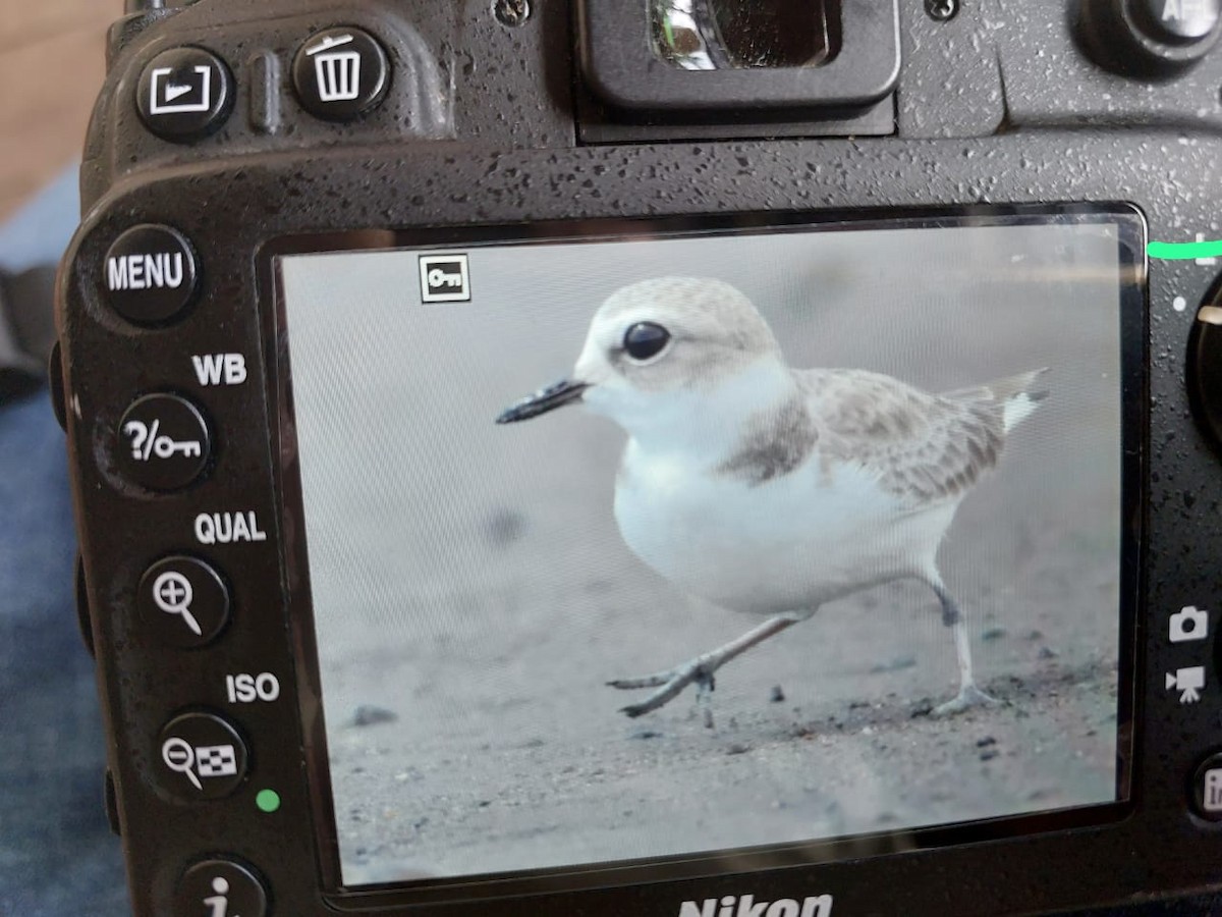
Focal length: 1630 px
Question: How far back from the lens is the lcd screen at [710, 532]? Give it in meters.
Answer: 0.130 m

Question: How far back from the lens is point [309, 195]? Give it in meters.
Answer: 0.126 m

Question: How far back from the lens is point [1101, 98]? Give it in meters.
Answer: 0.133 m

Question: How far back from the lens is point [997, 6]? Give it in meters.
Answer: 0.132 m

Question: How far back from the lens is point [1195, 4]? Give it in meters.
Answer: 0.130 m

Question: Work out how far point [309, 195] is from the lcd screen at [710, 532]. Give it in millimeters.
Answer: 41 mm

